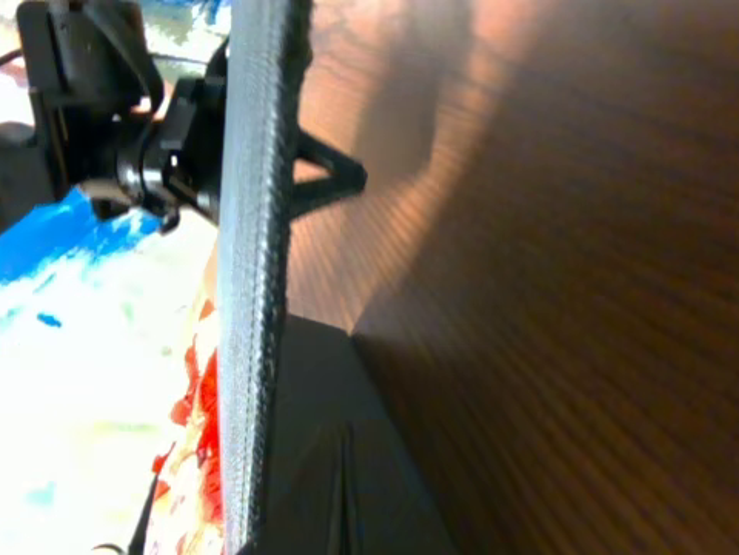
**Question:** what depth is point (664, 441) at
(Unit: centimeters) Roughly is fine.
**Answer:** 12

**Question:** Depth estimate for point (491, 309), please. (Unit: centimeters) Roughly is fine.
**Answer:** 19

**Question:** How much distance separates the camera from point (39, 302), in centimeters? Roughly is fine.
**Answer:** 114

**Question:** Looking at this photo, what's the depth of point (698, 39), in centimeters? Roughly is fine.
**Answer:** 14

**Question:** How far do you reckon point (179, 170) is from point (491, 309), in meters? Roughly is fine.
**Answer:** 0.18

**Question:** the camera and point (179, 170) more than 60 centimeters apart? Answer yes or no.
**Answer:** no

